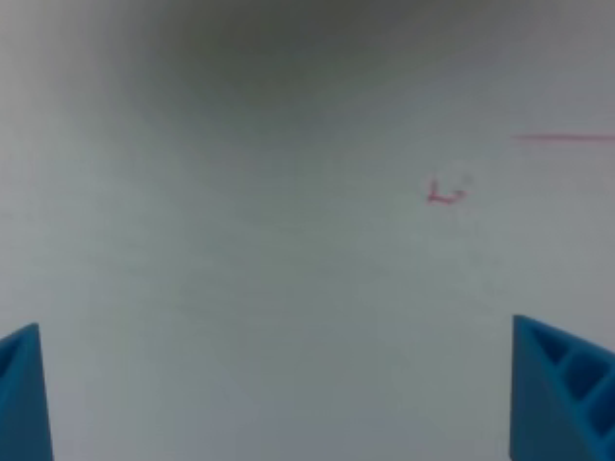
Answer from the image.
Q1. Depth of the spot at 117,390 from the viewer? (Unit: cm)
A1. 42.4 cm

Q2. Depth of the spot at 125,248 from the viewer? (Unit: cm)
A2. 40.4 cm

Q3. Depth of the spot at 49,22 from the viewer? (Unit: cm)
A3. 37.5 cm

Q4. Depth of the spot at 318,246 from the viewer? (Unit: cm)
A4. 40.6 cm

